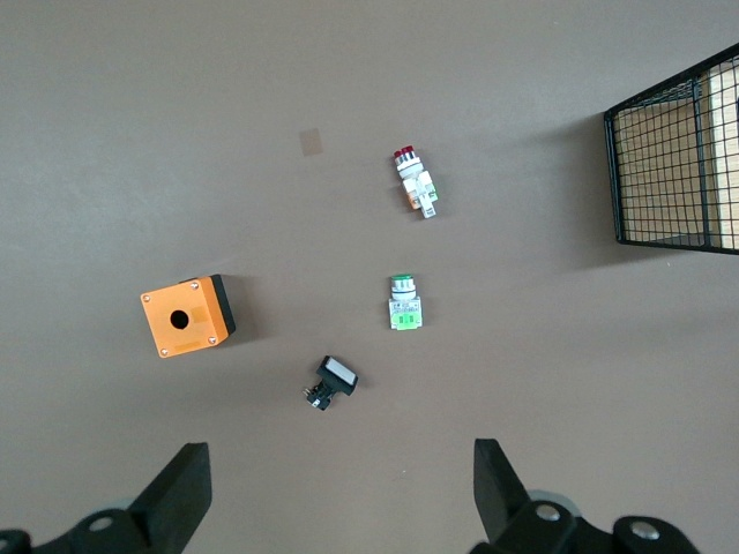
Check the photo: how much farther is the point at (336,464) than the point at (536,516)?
Roughly 48.4 centimetres farther from the camera.

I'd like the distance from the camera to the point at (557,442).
That's 57.5 centimetres.

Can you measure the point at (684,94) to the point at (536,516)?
Close to 47.2 centimetres.

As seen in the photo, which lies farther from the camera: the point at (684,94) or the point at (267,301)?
I think the point at (267,301).

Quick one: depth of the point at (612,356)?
55.7 centimetres from the camera.

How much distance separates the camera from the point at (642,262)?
The depth is 54.0 centimetres.

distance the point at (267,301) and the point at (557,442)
Somewhere around 41.3 centimetres.

